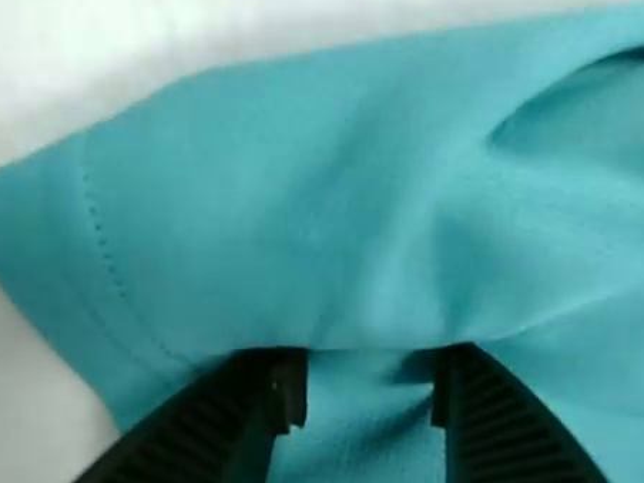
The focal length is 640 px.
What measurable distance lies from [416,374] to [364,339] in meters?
0.019

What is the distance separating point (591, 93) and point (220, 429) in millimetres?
88

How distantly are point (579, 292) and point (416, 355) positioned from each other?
35 millimetres

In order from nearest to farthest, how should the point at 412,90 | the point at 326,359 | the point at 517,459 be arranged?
the point at 517,459, the point at 412,90, the point at 326,359

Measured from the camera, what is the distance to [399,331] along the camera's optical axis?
0.412 ft

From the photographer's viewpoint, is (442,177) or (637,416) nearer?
(442,177)

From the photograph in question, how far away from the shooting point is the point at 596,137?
118 mm

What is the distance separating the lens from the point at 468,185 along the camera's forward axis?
0.118 meters

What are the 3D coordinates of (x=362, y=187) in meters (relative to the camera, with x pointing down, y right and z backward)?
(-0.010, 0.007, -0.116)

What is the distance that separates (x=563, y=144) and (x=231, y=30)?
0.214 ft

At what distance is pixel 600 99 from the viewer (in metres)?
0.117

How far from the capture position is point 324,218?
0.389 ft

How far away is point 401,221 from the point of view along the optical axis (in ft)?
0.384

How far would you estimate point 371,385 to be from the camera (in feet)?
0.459

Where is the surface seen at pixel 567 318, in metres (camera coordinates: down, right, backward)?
(0.016, 0.050, -0.131)

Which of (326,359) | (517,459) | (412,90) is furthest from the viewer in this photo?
(326,359)

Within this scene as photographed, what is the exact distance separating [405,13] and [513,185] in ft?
0.127

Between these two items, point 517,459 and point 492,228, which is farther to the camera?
point 492,228

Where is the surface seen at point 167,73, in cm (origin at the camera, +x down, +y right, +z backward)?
(-3.2, -2.9, -12.4)

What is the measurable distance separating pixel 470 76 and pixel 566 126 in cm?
2.2

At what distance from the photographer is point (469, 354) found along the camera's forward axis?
122mm

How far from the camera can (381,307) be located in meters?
0.122

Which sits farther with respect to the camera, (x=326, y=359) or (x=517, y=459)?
(x=326, y=359)
